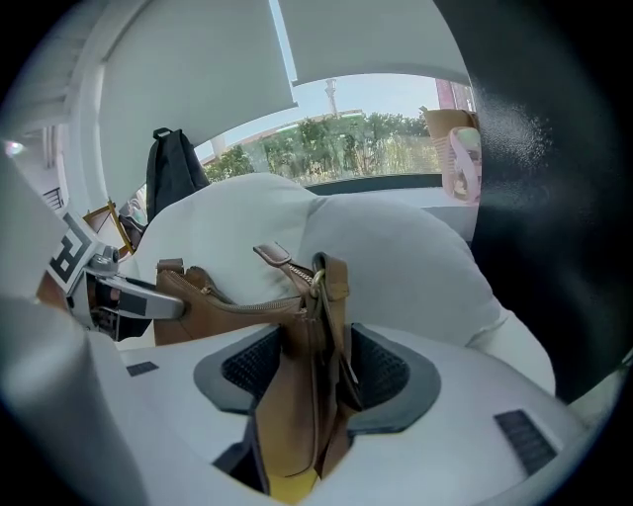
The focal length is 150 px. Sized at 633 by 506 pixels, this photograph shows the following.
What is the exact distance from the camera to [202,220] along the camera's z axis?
0.226 meters

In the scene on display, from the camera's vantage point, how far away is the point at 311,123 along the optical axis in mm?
498

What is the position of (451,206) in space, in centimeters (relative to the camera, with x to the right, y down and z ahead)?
(29.7, -9.3, 25.2)

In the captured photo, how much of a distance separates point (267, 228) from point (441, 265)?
0.204 metres

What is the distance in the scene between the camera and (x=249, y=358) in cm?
6.7

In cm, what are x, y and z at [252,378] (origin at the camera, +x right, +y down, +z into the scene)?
(-3.8, 7.8, 6.9)

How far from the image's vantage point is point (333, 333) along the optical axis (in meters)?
0.089

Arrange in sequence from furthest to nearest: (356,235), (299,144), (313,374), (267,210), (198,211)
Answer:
(299,144), (198,211), (267,210), (356,235), (313,374)

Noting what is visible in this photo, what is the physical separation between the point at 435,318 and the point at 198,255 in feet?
1.066

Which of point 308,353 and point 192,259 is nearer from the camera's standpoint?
point 308,353

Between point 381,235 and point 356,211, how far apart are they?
0.041 metres

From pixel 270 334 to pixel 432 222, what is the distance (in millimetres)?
184

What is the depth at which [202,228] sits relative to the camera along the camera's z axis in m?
0.223

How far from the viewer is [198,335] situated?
0.138 m

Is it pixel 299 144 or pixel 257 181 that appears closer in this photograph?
pixel 257 181

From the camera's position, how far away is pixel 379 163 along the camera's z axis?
21.07 inches

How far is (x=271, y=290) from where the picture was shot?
0.180 meters

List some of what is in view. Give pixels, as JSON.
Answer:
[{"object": "black bag", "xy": [176, 174]}]
